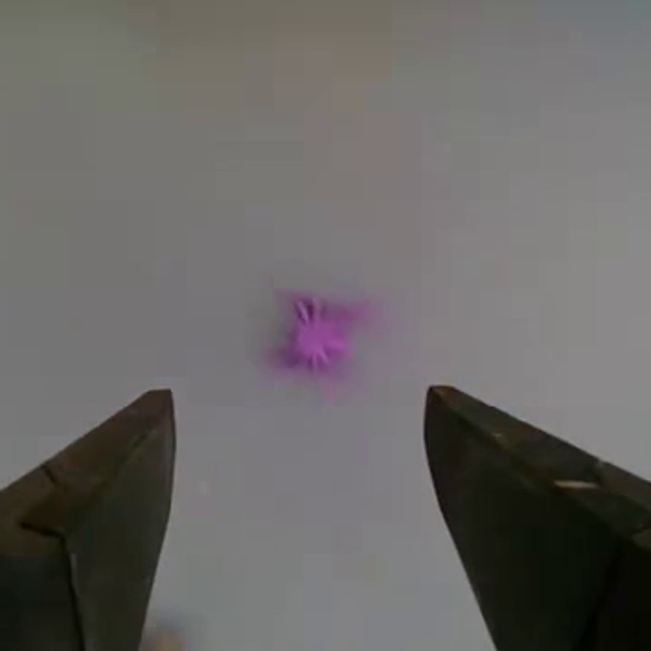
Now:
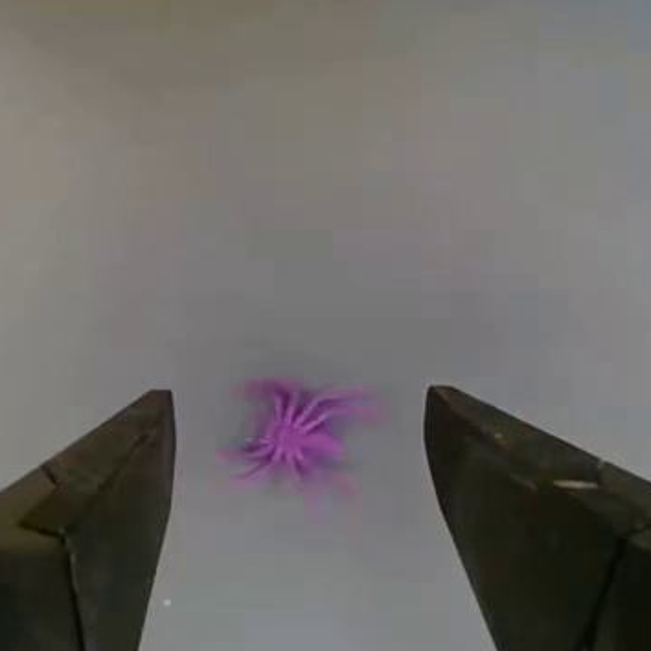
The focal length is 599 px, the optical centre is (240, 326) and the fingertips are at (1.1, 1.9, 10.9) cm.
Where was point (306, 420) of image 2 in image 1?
[328, 325]
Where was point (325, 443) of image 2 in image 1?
[348, 347]
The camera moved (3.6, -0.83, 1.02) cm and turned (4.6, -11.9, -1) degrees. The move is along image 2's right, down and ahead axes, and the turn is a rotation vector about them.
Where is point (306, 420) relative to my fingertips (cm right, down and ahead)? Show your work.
Match in image 1: (328, 325)
Lens distortion: small
Corrected for the turn = (328, 325) rotated by (-4.6, 11.9, 1) degrees = (461, 377)
Parallax in x = 461 - 306 = 155 px
Pixels from centre = 461 - 240 = 221 px
Depth = (focal length · move right - pixels from centre · move ahead) / parallax = (599 · 3.6 - 221 · 1.02) / 155 = (2156.4 - 225.42) / 155 = 1930.98 / 155 = 12.5 cm
Right of the camera = (x - centre x) · depth / focal length = (306 - 240) · 12.5 / 599 = 1.4 cm
Down from the camera = (y - centre y) · depth / focal length = (420 - 326) · 12.5 / 599 = 2.0 cm
Offset = (right, down, depth) - fingertips = (1.4, 2.0, 12.5) - (1.1, 1.9, 10.9) = (0.3, 0.1, 1.6) cm
Between the fingers? maybe
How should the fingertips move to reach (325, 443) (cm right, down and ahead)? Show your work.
Match in image 1: (348, 347)
Lens distortion: small
Corrected for the turn = (348, 347) rotated by (-4.6, 11.9, 1) degrees = (484, 402)
Parallax in x = 484 - 325 = 159 px
Pixels from centre = 484 - 240 = 244 px
Depth = (focal length · move right - pixels from centre · move ahead) / parallax = (599 · 3.6 - 244 · 1.02) / 159 = (2156.4 - 248.88) / 159 = 1907.52 / 159 = 12.0 cm
Right of the camera = (x - centre x) · depth / focal length = (325 - 240) · 12.0 / 599 = 1.7 cm
Down from the camera = (y - centre y) · depth / focal length = (443 - 326) · 12.0 / 599 = 2.3 cm
Offset = (right, down, depth) - fingertips = (1.7, 2.3, 12.0) - (1.1, 1.9, 10.9) = (0.6, 0.4, 1.1) cm
Between the fingers? maybe
